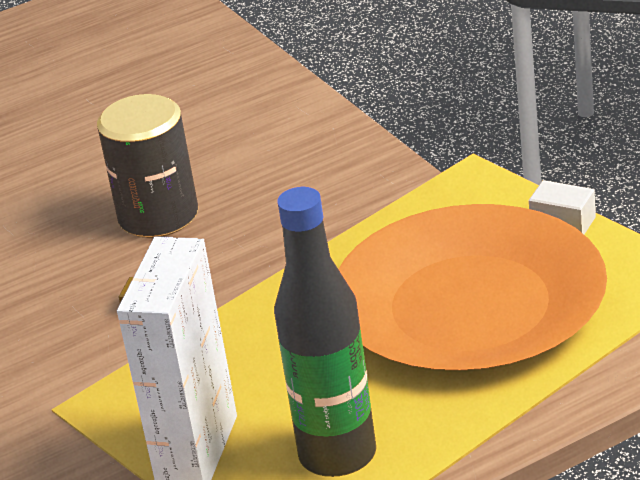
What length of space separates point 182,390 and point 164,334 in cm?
5.1

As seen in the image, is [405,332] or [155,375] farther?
[405,332]

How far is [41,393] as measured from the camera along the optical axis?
5.251 feet

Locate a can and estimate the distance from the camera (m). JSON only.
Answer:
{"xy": [148, 165], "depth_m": 1.716}

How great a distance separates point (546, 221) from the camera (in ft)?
5.476

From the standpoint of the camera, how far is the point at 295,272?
1.385m

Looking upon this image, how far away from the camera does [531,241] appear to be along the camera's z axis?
5.462 ft

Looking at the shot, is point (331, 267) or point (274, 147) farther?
point (274, 147)

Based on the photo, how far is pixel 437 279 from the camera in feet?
5.417

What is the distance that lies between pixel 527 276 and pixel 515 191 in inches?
5.24

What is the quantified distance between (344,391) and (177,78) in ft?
2.119

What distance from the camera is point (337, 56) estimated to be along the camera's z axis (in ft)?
12.354

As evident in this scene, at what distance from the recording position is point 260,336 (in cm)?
162.3

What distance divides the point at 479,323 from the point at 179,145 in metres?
0.322

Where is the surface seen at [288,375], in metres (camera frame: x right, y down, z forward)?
(-0.023, 0.098, 1.434)

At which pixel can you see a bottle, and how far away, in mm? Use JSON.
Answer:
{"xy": [321, 346], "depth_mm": 1401}

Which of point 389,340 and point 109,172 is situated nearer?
point 389,340

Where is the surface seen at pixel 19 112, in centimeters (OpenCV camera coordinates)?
(-30.1, -12.8, 197.4)

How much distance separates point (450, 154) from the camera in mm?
3439
